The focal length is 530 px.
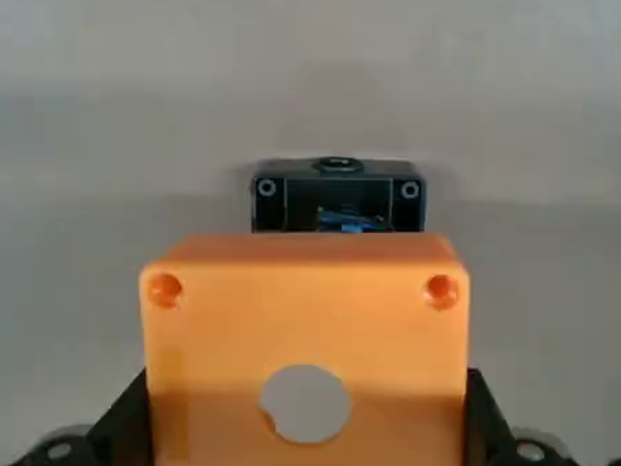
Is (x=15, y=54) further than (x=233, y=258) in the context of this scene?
Yes

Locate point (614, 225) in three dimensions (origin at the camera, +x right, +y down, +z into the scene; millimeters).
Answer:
(144, -3, 242)

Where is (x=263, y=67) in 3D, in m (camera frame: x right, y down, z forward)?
(-0.020, -0.072, 0.229)

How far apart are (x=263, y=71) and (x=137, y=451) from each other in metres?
0.160

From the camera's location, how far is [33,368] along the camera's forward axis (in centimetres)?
28.0

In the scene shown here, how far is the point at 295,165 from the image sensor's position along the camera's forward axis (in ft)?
0.764

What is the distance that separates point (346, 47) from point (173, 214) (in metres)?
0.109

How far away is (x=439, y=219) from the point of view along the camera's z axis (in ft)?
0.804

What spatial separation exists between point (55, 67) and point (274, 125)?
3.86 inches

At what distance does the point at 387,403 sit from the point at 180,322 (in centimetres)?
5.2

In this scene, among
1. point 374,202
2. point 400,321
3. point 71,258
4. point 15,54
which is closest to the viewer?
point 400,321

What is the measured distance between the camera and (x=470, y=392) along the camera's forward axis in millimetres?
125

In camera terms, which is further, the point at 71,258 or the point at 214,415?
the point at 71,258

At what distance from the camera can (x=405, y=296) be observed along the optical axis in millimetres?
121

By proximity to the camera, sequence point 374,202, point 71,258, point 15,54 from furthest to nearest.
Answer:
point 71,258, point 15,54, point 374,202

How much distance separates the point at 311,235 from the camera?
15.4cm

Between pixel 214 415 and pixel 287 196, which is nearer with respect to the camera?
pixel 214 415

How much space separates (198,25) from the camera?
22.5 centimetres

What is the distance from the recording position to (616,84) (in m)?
0.222

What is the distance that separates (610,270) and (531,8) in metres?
0.129

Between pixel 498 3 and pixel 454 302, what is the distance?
0.506 feet

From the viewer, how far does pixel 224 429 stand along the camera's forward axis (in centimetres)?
13.1

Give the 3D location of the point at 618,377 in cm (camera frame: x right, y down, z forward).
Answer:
(15.8, 7.4, 26.5)
